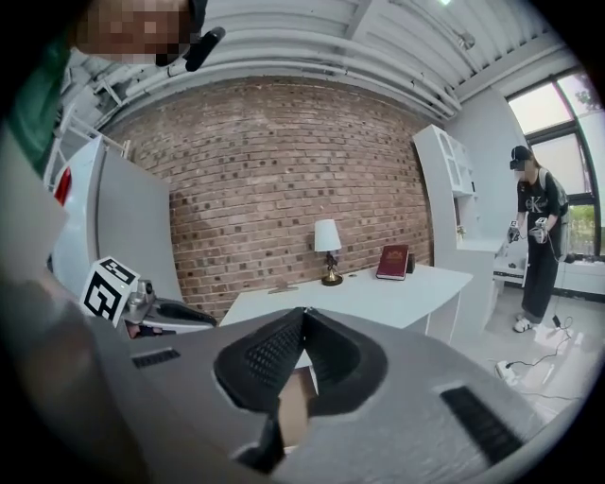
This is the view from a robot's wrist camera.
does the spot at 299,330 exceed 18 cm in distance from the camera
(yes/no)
no
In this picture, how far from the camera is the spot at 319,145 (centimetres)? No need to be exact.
roughly 94 cm
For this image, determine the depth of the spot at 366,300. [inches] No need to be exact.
roughly 22 in
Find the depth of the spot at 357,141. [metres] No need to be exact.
roughly 1.01 m
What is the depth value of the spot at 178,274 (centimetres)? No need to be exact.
roughly 74 cm
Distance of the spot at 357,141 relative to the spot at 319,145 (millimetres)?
roughly 350 mm
